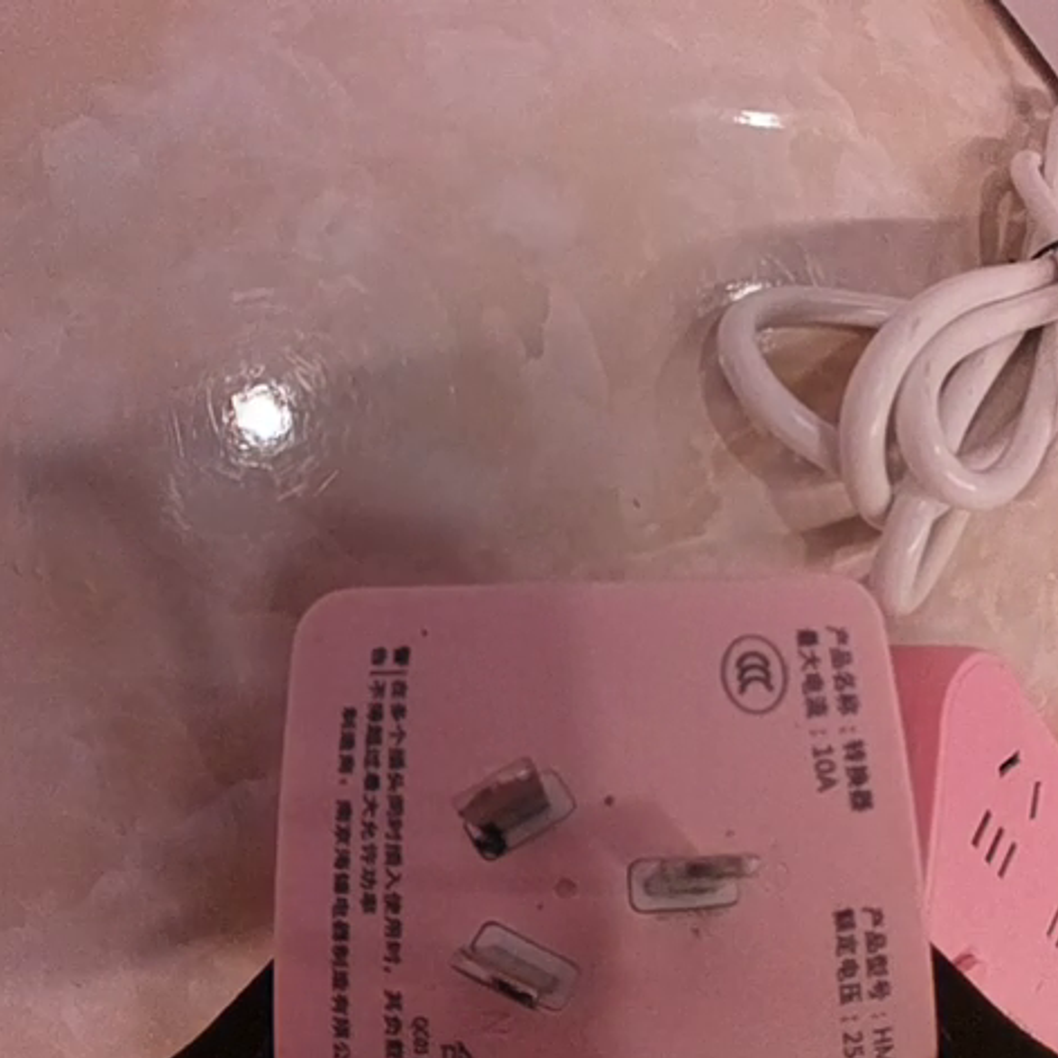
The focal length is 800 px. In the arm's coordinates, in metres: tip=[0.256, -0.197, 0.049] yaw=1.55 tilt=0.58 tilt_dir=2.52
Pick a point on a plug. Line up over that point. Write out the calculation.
Plug: pixel (600, 832)
Spot straight below the gripper: (515, 830)
Offset right in the picture ≈ -0.010 m (as if seen from straight overhead; perspective puts the point's pixel right of the landing spot)
Offset up in the picture ≈ 0.025 m
Picture right, in the arm's axes = (cos(yaw), sin(yaw)) = (cos(1.55), sin(1.55)) = (0.021, 1.000)
Picture up, in the arm's axes = (-sin(yaw), cos(yaw)) = (-1.000, 0.021)
Move = offset right × picture right + offset up × picture up = -0.010 × (0.021, 1.000) + 0.025 × (-1.000, 0.021) = (-0.025, -0.009) m
Target = tip + move = (0.256, -0.197) + (-0.025, -0.009) = (0.231, -0.206) m
Length of the move = √((-0.025)² + (-0.009)²) = 0.027 m
Lined up before the move (within 0.02 m)? 0.027 ≥ 0.02, so no
